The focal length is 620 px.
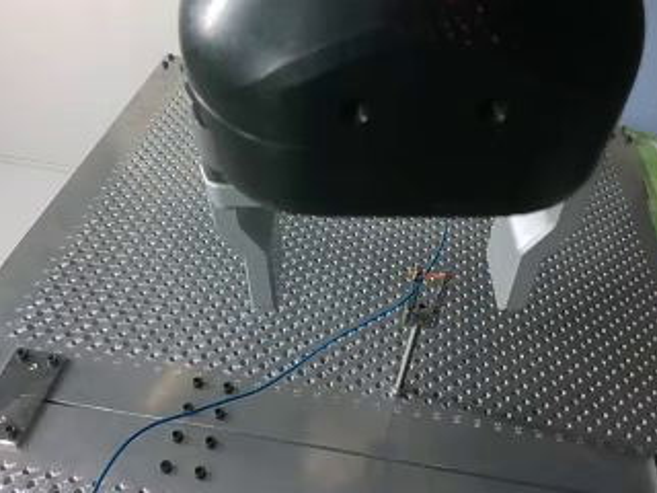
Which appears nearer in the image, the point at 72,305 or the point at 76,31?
the point at 72,305

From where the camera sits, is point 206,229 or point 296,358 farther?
point 206,229

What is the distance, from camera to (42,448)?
546mm

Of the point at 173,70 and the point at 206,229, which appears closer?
the point at 206,229

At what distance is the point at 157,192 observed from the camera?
830mm

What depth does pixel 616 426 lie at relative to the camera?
616 mm

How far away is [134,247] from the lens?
747 mm

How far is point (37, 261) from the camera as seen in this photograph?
2.344ft

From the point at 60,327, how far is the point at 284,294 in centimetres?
23.5

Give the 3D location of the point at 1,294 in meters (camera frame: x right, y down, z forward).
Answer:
(-0.348, 0.052, 0.672)

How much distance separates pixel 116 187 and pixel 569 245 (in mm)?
604

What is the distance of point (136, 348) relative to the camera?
63.6cm

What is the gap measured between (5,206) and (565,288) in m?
1.61

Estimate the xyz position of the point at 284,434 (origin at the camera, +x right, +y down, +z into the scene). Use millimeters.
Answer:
(-41, 175, 577)

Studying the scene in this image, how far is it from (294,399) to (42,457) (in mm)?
226

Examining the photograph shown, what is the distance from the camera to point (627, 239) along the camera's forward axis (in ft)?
2.78

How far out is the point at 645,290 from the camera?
77.4 centimetres

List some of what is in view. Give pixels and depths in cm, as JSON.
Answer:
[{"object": "post", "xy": [407, 356], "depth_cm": 58.9}]
